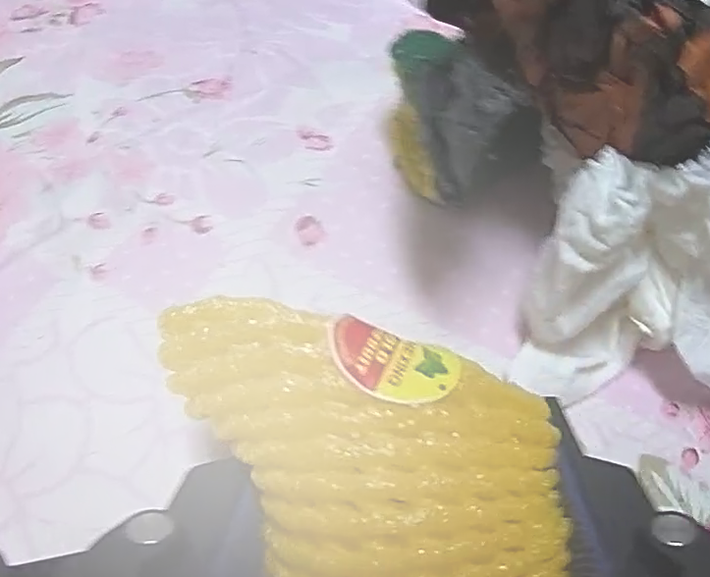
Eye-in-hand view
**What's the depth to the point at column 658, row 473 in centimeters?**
roughly 12.4 cm

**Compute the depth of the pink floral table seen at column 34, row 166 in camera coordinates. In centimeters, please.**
roughly 16.0 cm

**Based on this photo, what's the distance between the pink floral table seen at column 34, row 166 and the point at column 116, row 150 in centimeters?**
roughly 2.6 cm

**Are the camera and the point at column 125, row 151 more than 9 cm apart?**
yes

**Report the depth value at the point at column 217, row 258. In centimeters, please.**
roughly 14.9 cm

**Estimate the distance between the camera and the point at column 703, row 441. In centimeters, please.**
roughly 12.9 cm

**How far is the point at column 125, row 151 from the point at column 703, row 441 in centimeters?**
roughly 17.6 cm

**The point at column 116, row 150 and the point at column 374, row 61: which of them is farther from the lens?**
the point at column 374, row 61

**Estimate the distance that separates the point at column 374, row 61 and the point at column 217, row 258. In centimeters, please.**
roughly 9.9 cm

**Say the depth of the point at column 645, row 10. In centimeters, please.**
roughly 10.4 cm

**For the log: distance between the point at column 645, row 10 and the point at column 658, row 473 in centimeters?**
roughly 10.4 cm

